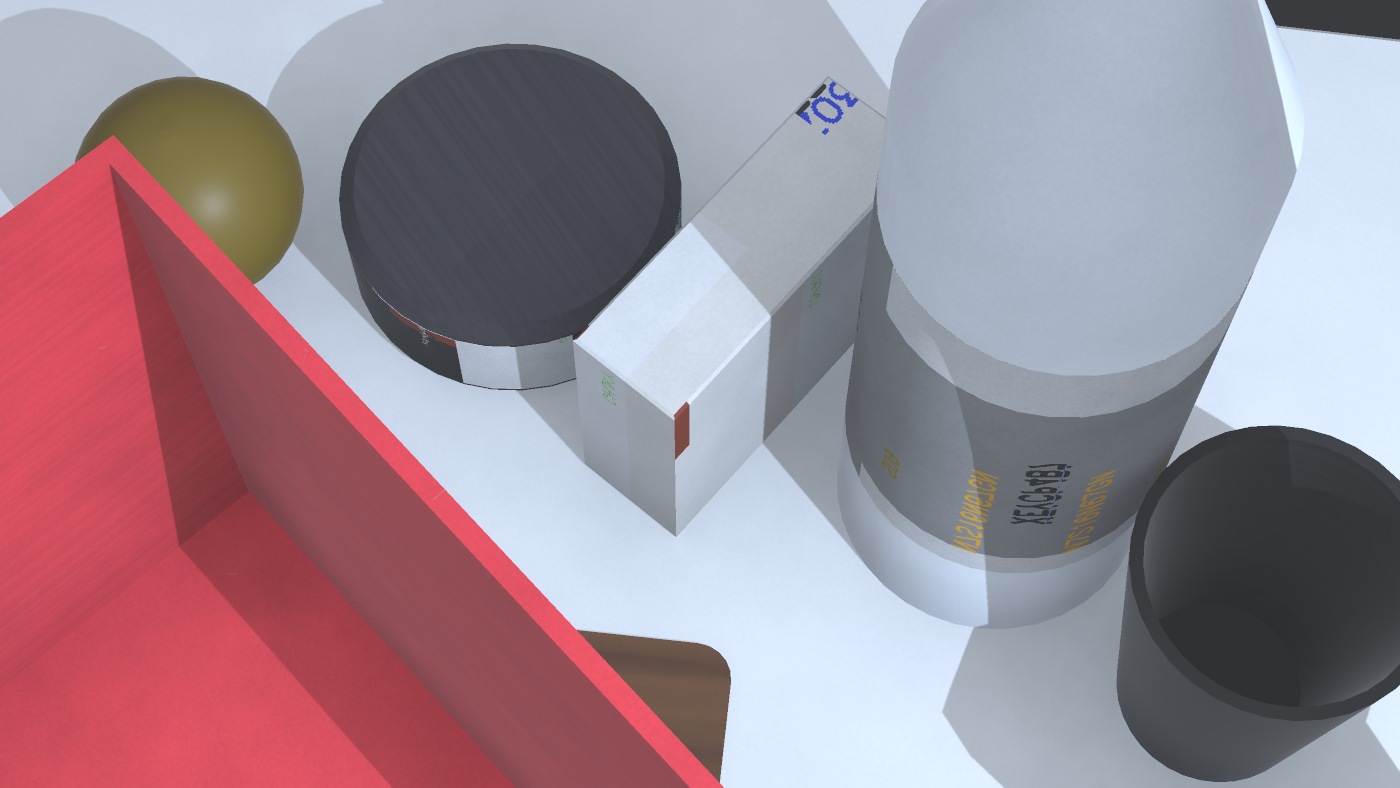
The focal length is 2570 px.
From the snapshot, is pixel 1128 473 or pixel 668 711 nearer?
pixel 1128 473

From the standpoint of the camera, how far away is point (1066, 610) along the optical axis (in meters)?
0.627

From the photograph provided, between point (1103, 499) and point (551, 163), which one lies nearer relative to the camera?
point (1103, 499)

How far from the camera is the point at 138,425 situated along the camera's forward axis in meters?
0.569

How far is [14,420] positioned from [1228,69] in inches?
10.08

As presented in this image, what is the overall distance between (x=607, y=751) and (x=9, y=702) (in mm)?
203

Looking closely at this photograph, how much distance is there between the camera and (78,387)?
1.763ft

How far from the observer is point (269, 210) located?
62.7 cm

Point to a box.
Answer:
[733,313]

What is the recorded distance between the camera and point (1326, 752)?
0.614 meters

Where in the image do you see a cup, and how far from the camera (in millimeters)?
(1259, 600), 617 millimeters

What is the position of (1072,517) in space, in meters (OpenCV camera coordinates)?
(0.081, 0.027, 0.560)

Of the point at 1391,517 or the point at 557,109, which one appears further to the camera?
the point at 557,109

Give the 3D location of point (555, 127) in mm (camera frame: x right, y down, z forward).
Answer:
(-36, -67, 643)

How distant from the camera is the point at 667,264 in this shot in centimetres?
58.3

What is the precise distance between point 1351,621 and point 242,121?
0.288 metres

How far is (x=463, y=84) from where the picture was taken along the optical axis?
0.647 metres

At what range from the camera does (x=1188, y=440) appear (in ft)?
2.122

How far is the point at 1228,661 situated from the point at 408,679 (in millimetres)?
197
